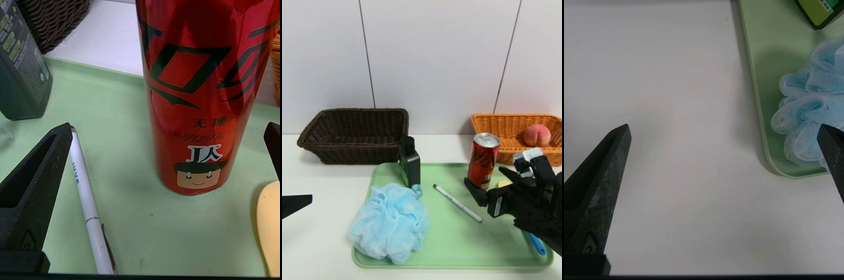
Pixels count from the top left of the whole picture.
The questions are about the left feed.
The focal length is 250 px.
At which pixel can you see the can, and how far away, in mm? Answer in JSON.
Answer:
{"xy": [205, 98], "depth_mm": 104}

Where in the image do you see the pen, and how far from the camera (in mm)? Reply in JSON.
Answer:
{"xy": [85, 187], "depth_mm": 189}

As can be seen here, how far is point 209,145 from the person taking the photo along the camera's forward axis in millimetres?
130

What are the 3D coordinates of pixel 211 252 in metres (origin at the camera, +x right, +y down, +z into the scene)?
(0.046, 0.072, 0.159)

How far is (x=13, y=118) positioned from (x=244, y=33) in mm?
220

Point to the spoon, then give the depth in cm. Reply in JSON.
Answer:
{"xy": [278, 229], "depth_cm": 15.4}

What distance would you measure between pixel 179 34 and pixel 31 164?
7.2cm

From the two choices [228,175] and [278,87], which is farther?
[278,87]

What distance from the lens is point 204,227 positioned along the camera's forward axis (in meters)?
0.17

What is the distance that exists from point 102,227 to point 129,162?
0.06m

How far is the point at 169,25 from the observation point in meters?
0.09

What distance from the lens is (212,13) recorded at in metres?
0.08

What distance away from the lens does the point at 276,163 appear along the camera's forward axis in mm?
114

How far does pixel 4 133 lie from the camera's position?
0.785ft

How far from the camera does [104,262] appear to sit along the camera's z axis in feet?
0.51

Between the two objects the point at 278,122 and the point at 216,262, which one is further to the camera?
the point at 278,122

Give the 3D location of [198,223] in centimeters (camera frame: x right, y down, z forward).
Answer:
(4.0, 5.7, 17.1)

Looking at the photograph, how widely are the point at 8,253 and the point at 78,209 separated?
126 millimetres

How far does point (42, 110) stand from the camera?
0.804ft

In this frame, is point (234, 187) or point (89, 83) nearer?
point (234, 187)
